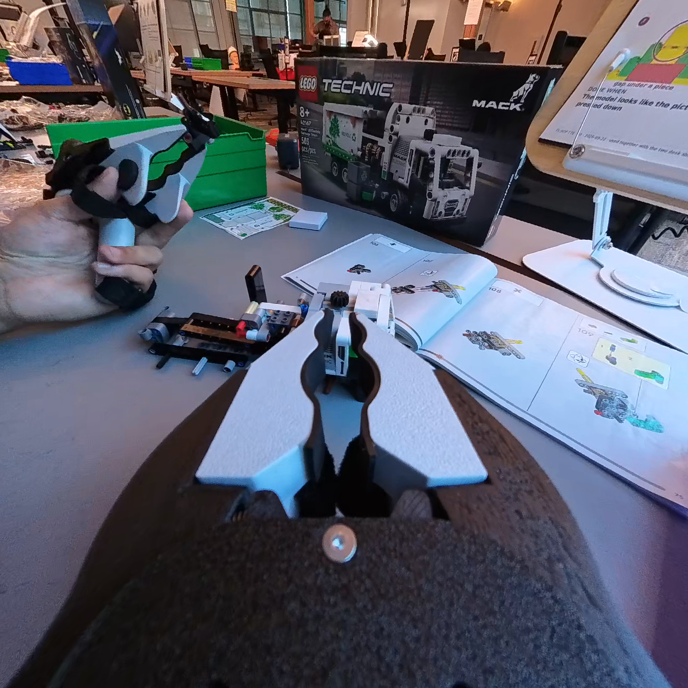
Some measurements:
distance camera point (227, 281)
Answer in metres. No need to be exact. 0.34 metres
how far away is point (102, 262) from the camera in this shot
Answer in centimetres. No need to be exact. 25 centimetres
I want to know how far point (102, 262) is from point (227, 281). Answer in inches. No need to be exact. 5 inches
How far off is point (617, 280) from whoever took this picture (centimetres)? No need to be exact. 34 centimetres
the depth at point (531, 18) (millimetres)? 4569 millimetres
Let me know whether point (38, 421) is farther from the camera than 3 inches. yep
